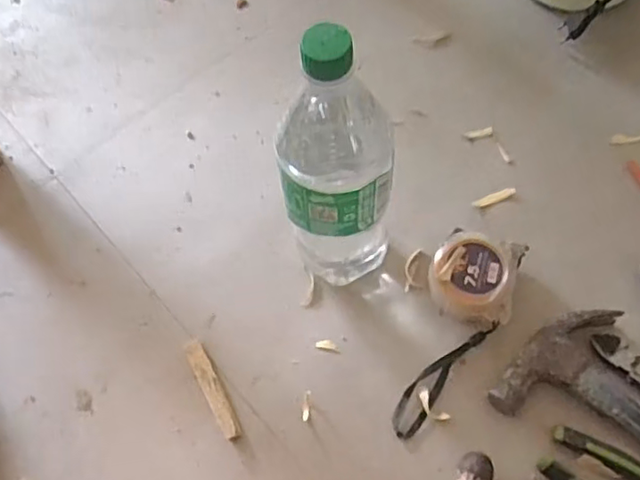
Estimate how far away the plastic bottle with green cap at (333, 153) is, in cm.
46.3
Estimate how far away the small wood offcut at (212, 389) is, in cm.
52.7
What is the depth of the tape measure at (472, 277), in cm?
54.6
